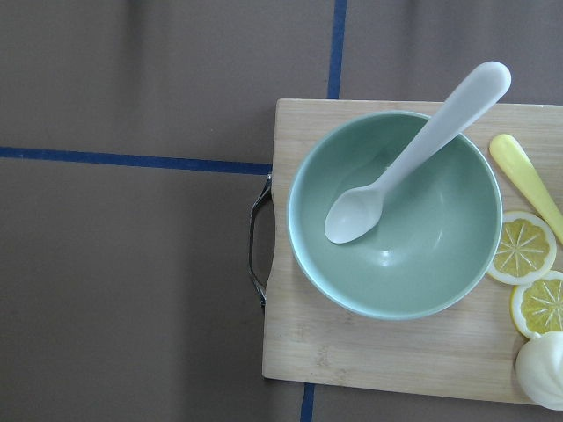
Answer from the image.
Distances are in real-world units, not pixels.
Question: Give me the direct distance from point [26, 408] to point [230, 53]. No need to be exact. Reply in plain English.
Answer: The vector from point [26, 408] to point [230, 53] has a length of 15 inches.

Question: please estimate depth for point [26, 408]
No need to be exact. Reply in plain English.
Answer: The depth of point [26, 408] is 15 inches.

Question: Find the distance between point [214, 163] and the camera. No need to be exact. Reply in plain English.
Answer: The camera is separated from point [214, 163] by 14 inches.

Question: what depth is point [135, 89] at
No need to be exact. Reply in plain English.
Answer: The distance from the camera to point [135, 89] is 15 inches.

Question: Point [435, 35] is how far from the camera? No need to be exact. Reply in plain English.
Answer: From the lens, point [435, 35] is about 13 inches away.

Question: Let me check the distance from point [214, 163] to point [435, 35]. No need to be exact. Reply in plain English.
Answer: The straight-line distance between point [214, 163] and point [435, 35] is 9 inches.

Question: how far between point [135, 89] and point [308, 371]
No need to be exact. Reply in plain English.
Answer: Measured point to point, point [135, 89] and point [308, 371] are 12 inches apart.

